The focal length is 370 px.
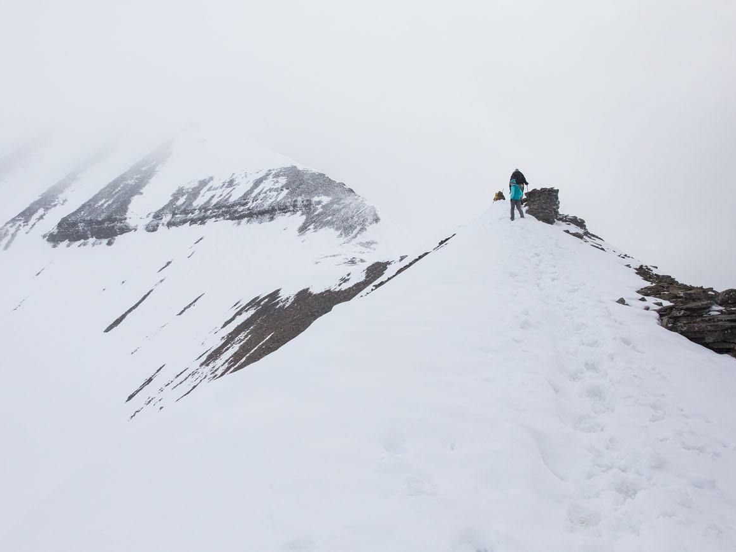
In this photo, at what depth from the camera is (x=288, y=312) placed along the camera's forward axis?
28960mm

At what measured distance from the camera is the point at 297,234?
187 ft

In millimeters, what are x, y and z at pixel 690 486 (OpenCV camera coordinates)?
(3954, 2576, 4389)

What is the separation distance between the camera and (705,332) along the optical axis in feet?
26.7

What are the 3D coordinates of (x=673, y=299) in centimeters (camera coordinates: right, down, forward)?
(845, 65, 992)

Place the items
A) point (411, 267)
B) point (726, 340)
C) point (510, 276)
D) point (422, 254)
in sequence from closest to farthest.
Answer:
point (726, 340) < point (510, 276) < point (411, 267) < point (422, 254)

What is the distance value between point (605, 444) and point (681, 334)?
534cm

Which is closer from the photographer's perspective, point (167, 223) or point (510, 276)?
point (510, 276)

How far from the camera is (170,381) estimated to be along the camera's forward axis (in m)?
31.4

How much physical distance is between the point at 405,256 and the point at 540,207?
10148mm

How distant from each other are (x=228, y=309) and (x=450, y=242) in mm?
29068

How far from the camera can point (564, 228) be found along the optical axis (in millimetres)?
19717

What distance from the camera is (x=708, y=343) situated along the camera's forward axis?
26.5 ft

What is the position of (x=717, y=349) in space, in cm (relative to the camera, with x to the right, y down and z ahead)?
(777, 163, 794)

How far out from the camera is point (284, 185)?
236 feet

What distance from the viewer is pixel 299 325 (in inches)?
965

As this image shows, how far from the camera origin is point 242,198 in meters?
72.0

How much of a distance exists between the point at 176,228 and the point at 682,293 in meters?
81.3

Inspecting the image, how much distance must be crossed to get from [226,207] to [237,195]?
4315mm

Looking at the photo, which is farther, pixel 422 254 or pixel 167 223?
pixel 167 223

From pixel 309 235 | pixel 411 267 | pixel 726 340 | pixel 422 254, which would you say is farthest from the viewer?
pixel 309 235

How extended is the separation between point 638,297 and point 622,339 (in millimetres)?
3612

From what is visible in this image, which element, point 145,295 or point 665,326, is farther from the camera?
point 145,295
